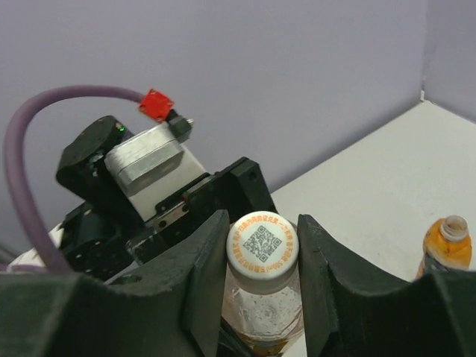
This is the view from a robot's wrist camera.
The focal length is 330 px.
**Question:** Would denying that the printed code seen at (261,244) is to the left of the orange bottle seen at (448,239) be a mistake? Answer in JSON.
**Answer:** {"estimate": "yes"}

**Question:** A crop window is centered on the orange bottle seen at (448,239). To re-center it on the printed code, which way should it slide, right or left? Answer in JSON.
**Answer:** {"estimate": "left"}

